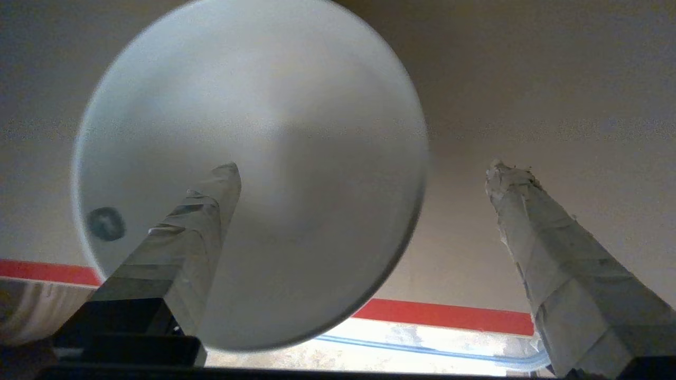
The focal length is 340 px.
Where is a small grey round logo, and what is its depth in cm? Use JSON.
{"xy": [104, 219], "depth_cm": 11.8}
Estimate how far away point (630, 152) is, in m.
0.152
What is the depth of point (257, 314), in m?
0.117
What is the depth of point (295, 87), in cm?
14.9
